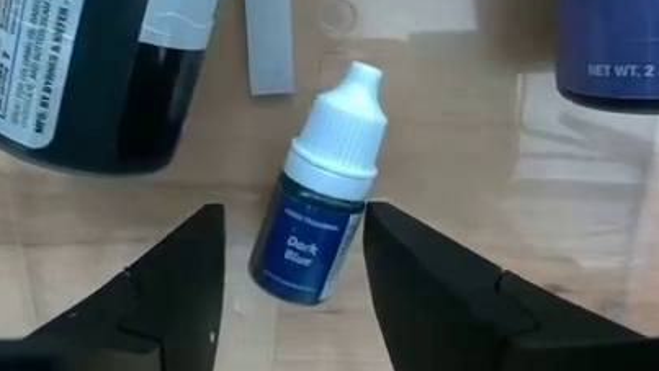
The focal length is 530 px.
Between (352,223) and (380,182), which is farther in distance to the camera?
(380,182)

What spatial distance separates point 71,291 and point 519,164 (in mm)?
113

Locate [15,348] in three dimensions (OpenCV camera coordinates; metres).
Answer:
(-0.020, 0.011, 0.033)

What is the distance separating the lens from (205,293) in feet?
0.263

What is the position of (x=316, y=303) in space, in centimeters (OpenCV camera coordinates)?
(-0.3, 2.3, 10.8)

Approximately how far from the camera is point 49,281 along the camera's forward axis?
4.95 inches

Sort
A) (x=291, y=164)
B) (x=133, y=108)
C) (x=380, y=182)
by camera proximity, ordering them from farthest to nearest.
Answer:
(x=380, y=182), (x=291, y=164), (x=133, y=108)

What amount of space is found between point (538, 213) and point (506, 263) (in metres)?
0.015

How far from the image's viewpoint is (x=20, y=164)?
11.4 centimetres

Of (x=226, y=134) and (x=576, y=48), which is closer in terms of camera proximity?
(x=576, y=48)

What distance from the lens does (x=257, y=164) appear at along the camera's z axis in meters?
0.122

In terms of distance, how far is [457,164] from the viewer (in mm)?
129

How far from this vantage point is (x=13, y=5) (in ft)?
0.232

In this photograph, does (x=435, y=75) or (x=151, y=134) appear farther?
(x=435, y=75)

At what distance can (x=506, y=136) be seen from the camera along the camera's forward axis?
0.128 m

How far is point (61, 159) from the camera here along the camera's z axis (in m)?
0.078

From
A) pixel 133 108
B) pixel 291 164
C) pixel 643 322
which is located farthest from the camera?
pixel 643 322

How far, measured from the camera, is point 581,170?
134 mm

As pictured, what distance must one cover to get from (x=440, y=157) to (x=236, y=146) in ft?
0.155

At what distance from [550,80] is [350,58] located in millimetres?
45

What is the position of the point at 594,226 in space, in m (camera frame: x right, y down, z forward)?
(0.064, 0.009, 0.140)

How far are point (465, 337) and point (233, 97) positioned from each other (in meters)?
0.070

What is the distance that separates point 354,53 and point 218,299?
5.9 cm
